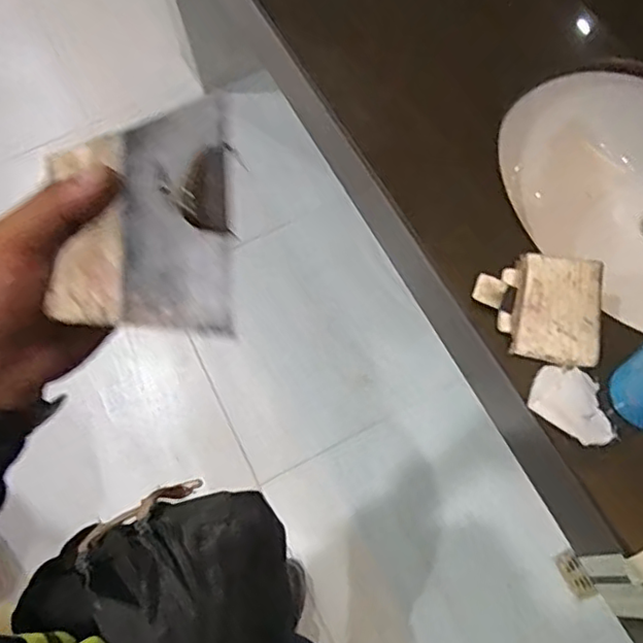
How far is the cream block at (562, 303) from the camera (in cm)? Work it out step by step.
Edges: (556, 257), (556, 365)
True span ≈ 12.4 cm
Span in pixels = 365 - 257 = 108 px
Focal length ≈ 630 px
Distance from the camera = focal length · true span / span in pixels = 630 · 12.4 / 108 = 72.3 cm
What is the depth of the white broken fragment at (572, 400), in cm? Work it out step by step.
Edges: (533, 380), (617, 435)
True span ≈ 10.9 cm
Span in pixels = √((617 - 533)² + (435 - 380)²) = 100 px
Distance from the camera = focal length · true span / span in pixels = 630 · 10.9 / 100 = 68.7 cm
